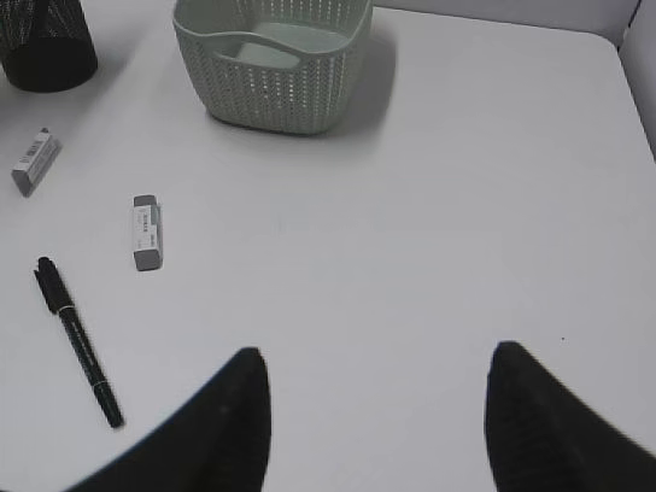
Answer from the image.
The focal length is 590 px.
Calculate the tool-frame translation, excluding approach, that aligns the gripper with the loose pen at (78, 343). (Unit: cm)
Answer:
left by 17.9 cm, down by 11.7 cm
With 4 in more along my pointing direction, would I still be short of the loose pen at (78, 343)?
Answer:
yes
